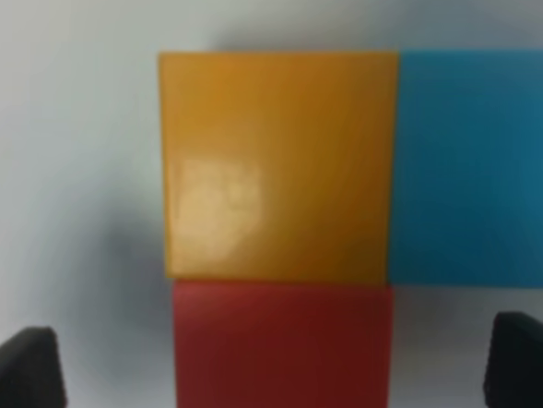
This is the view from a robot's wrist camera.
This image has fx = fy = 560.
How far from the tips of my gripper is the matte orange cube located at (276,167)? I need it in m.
Approximately 0.041 m
